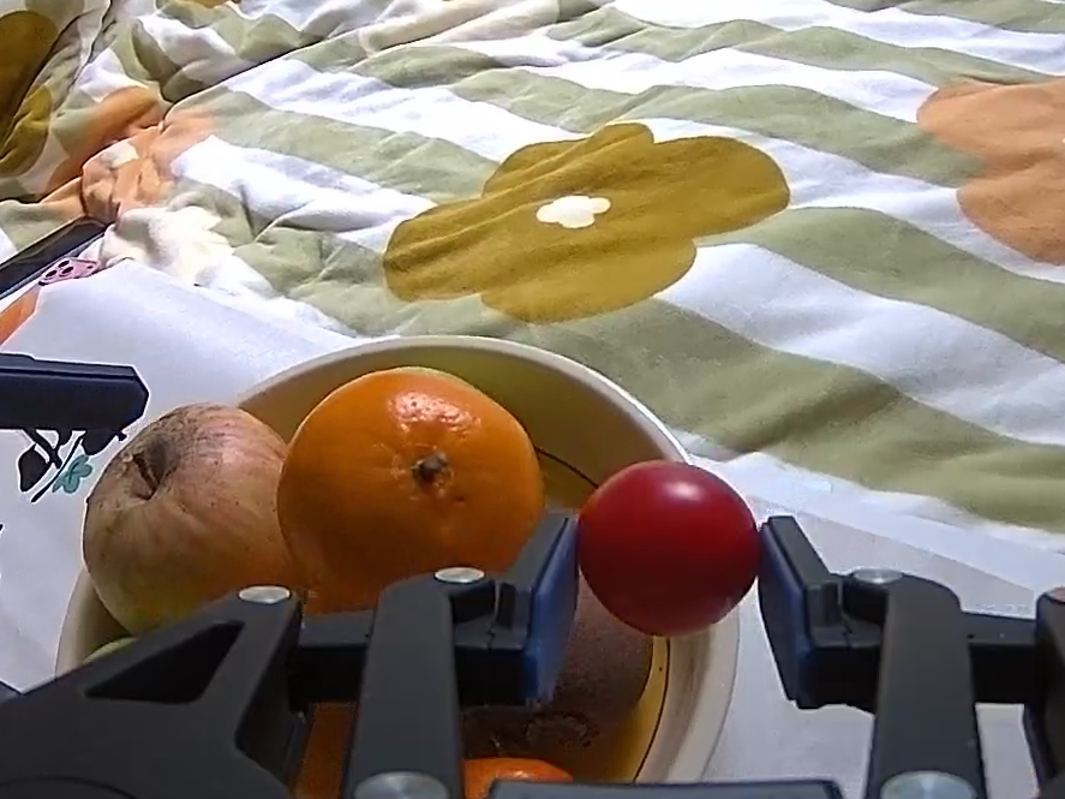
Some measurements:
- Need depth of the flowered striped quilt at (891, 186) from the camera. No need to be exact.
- 65 cm.
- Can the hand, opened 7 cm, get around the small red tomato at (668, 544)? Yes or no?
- Yes.
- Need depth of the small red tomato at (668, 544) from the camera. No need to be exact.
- 14 cm.
